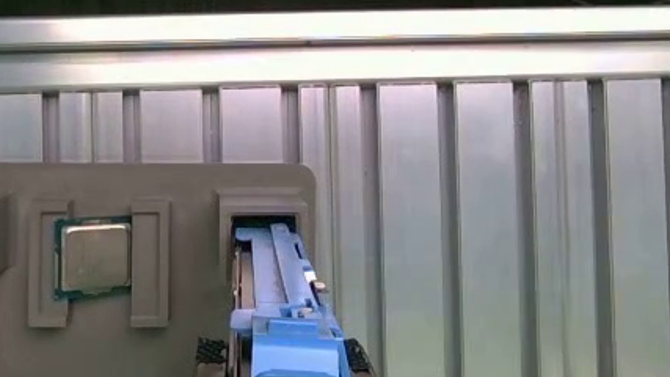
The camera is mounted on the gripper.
* **the square silver processor at x=96, y=247 measured width (cm):** 3
* **viewer distance to the square silver processor at x=96, y=247 (cm):** 29
